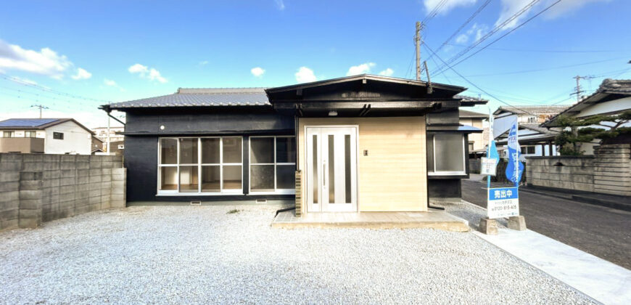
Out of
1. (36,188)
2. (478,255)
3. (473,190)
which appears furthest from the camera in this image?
(473,190)

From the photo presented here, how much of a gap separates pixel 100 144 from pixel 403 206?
128 ft

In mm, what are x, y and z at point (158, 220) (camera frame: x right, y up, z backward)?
(-3588, -1550, -4961)

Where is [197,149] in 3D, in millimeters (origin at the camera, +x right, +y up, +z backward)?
(-3541, 98, -6523)

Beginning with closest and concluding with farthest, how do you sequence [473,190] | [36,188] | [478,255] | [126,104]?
1. [478,255]
2. [36,188]
3. [126,104]
4. [473,190]

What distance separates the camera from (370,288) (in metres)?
2.36

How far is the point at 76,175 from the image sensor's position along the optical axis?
526 cm

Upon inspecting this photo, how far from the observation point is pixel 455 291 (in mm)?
2309

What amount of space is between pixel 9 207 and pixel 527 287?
8.43 meters

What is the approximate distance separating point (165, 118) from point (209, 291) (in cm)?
575

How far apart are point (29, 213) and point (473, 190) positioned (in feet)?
43.1

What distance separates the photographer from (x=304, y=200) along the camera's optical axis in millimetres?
4891

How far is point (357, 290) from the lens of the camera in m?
2.33

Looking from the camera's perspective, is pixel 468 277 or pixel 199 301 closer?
pixel 199 301

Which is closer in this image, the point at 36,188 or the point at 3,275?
the point at 3,275

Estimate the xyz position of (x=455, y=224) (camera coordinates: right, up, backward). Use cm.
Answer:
(267, -137, -413)

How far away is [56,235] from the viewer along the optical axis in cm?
400

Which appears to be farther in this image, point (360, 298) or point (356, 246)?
point (356, 246)

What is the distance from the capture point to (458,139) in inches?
247

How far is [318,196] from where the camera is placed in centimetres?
489

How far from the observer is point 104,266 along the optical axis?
9.45 feet

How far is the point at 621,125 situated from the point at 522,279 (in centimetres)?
1044

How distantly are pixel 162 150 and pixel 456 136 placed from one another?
8.77 meters
